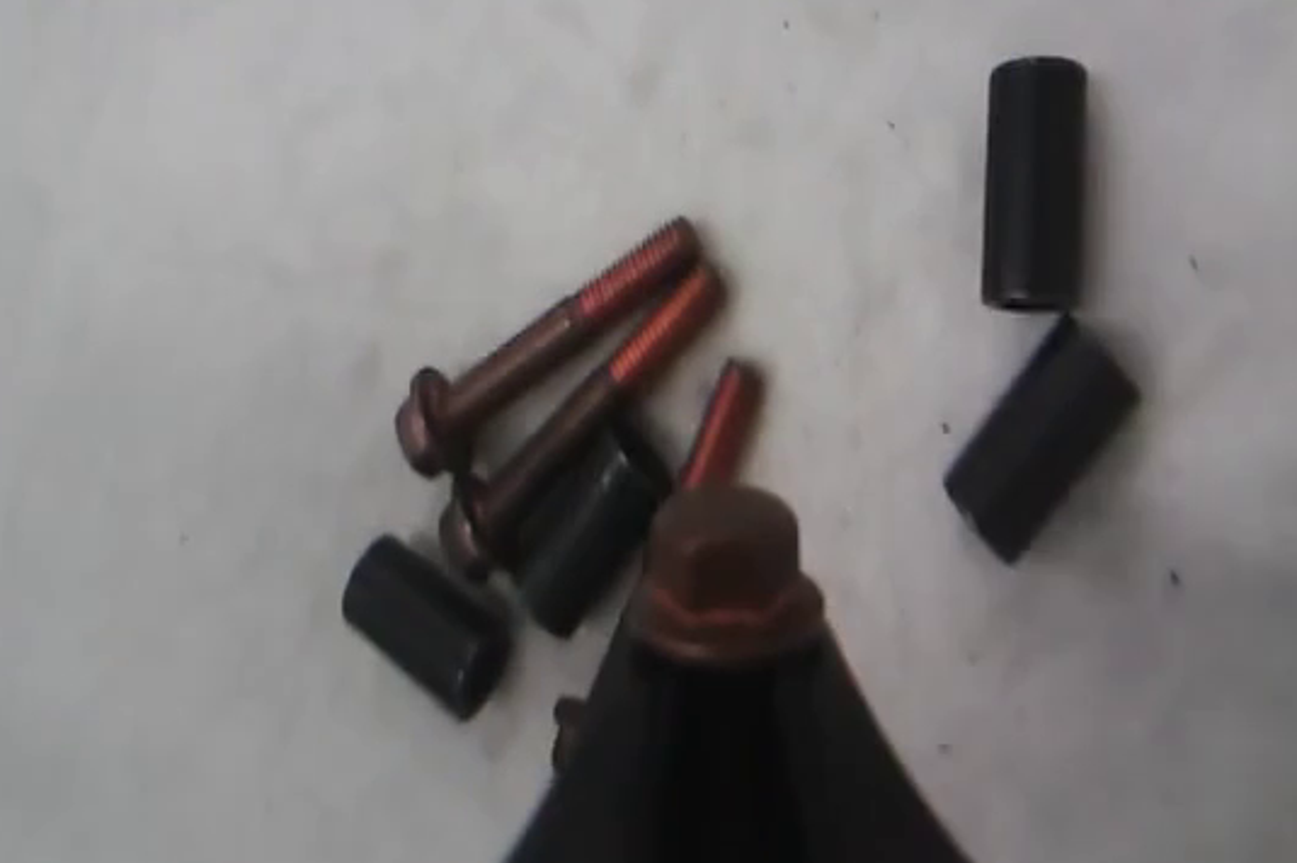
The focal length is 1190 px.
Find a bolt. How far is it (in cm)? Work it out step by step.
Position in the image: (442, 413)
Edges: (404, 454), (648, 235)
Apparent size = √((648 - 404)² + (454 - 235)²) = 328 px
Actual size ≈ 6.6 cm
Distance from the camera = focal length × actual size / apparent size = 1190 × 6.6 / 328 = 23.9 cm
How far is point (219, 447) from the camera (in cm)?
26.5
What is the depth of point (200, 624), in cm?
26.3
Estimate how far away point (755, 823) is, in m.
0.108
